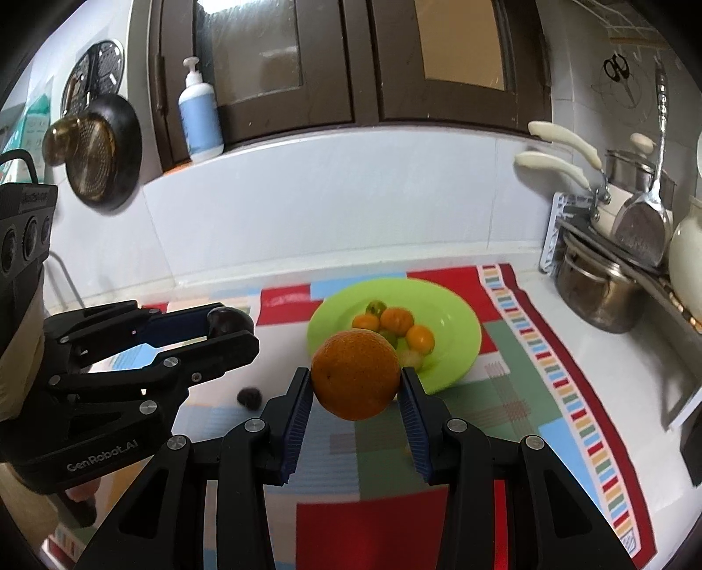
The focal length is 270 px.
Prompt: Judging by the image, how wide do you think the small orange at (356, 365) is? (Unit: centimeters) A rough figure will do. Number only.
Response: 4

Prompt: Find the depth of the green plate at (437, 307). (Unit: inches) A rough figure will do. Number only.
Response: 14

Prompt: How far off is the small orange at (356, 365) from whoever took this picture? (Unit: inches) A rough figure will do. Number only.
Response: 4

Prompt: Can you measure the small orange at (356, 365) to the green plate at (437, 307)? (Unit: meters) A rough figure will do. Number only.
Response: 0.29

